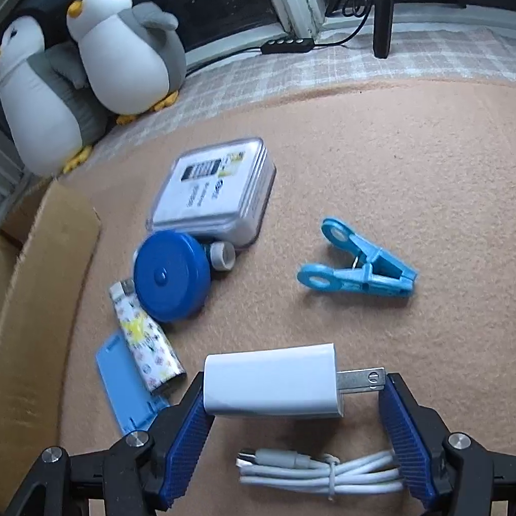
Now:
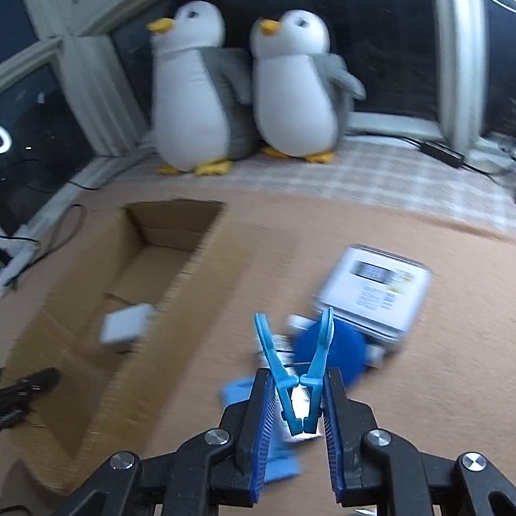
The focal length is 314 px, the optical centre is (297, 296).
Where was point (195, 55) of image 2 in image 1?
[26, 67]
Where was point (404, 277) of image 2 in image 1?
[233, 158]
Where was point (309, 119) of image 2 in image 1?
[138, 70]
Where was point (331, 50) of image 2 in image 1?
[138, 0]
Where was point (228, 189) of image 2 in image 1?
[89, 170]
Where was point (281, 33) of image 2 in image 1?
[86, 7]
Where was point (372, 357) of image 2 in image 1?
[217, 258]
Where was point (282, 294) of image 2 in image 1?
[134, 237]
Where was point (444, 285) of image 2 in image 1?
[297, 153]
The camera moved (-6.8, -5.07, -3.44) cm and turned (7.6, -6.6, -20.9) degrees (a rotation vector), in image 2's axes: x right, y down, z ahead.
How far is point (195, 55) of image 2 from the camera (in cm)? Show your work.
Match in image 1: (26, 67)
Lens distortion: too large to triangulate
Estimated depth: about 31.5 cm
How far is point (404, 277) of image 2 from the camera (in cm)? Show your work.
Match in image 1: (233, 158)
Lens distortion: too large to triangulate
Estimated depth: about 22.1 cm
